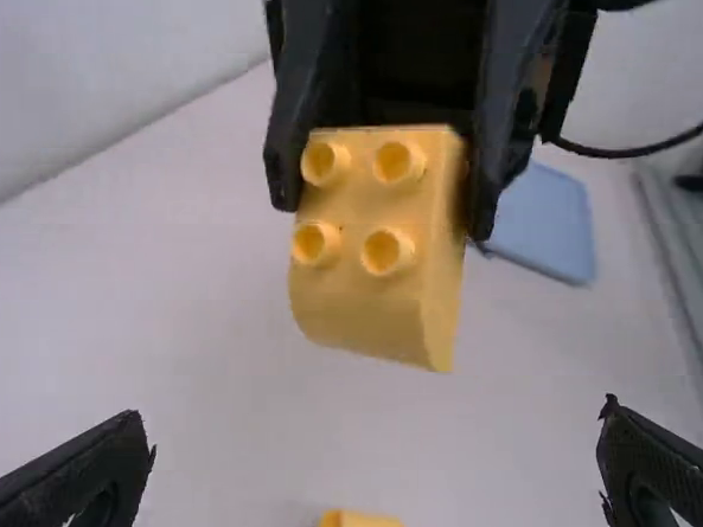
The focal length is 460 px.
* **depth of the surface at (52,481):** 6.9 cm
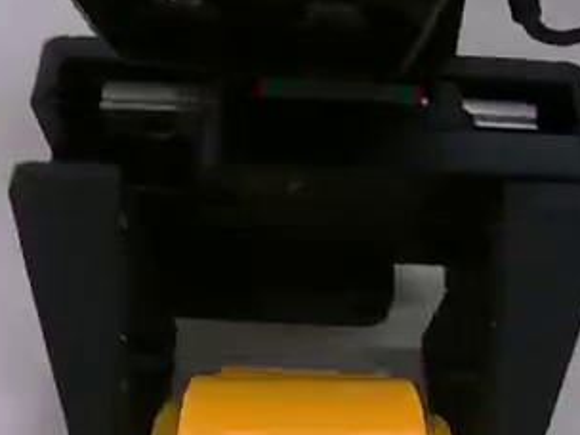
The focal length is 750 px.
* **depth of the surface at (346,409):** 9.8 cm
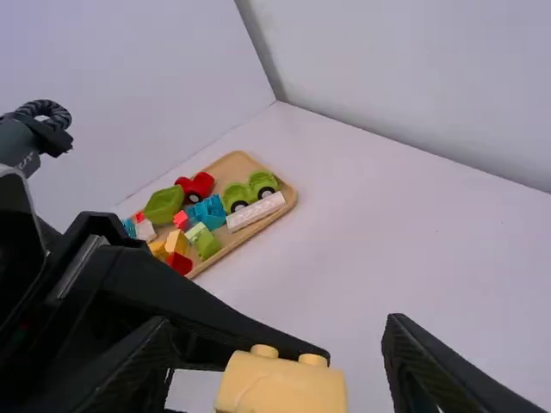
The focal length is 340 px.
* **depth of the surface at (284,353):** 10.9 cm
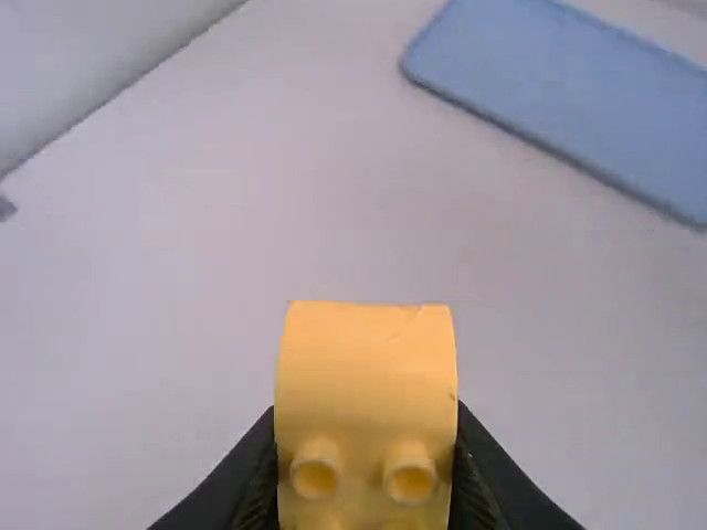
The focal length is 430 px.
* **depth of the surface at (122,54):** 40.6 cm
